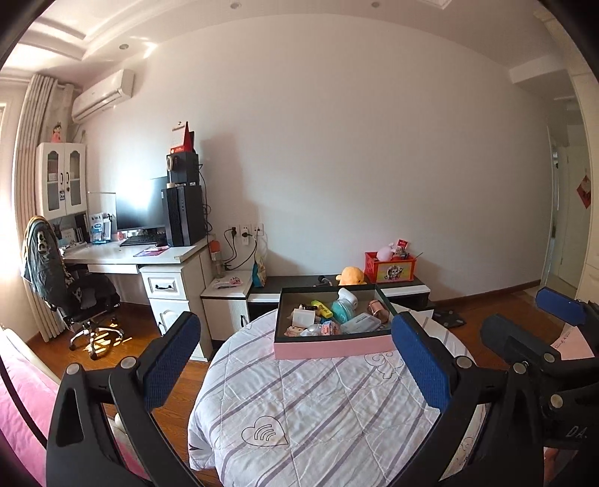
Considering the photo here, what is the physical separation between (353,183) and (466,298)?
61.90 inches

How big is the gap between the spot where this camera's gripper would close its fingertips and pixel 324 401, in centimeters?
29.8

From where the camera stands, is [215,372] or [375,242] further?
[375,242]

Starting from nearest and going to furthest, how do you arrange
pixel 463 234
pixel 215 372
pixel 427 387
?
pixel 427 387, pixel 215 372, pixel 463 234

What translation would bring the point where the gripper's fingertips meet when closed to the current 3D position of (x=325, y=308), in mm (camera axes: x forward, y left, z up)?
(448, -81, -126)

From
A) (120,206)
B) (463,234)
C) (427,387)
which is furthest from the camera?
(463,234)

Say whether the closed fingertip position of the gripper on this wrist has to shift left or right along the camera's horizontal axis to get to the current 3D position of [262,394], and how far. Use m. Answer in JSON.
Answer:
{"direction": "left", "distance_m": 0.055}

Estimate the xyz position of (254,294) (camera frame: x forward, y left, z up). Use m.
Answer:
(1.421, 0.251, -0.301)

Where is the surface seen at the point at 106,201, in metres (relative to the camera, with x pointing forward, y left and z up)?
(1.580, 1.743, 0.418)

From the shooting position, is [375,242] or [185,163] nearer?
[185,163]

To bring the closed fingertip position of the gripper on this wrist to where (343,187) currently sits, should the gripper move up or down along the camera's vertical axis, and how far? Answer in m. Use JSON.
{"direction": "up", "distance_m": 0.443}

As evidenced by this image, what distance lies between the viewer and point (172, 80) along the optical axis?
1330 mm

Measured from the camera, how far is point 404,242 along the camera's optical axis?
158.2 centimetres

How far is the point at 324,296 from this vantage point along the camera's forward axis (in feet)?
2.13

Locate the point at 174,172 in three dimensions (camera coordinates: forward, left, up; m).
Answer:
(1.237, 0.738, 0.454)

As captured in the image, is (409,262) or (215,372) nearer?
(215,372)

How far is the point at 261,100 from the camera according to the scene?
1399 millimetres

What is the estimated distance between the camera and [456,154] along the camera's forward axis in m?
1.45

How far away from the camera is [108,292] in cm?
133.1

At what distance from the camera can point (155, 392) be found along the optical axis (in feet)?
0.20

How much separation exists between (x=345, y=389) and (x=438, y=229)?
1.69 m

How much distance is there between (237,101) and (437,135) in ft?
5.11

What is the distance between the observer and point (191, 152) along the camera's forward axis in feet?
4.22

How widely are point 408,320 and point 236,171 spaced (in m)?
1.59

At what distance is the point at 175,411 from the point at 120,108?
2397 millimetres

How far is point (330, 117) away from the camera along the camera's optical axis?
4.678ft

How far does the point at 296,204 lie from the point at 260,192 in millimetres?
264
